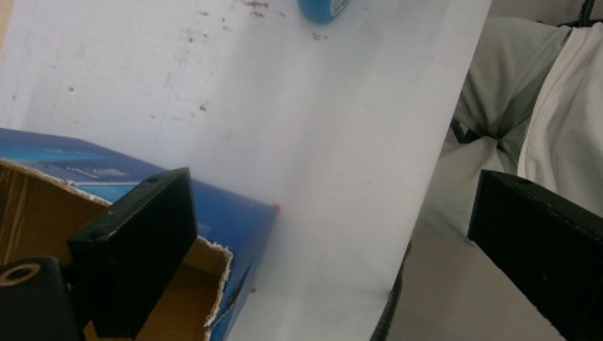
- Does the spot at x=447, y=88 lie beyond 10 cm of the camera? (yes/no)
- Yes
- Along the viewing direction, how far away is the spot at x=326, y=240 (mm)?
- Looks like 334 mm.
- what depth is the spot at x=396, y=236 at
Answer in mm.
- Roughly 329 mm.
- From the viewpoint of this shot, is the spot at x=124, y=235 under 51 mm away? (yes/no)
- No
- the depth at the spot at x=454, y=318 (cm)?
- It's roughly 96.2 cm from the lens.
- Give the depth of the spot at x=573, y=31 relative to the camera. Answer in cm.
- Maybe 41.9 cm.
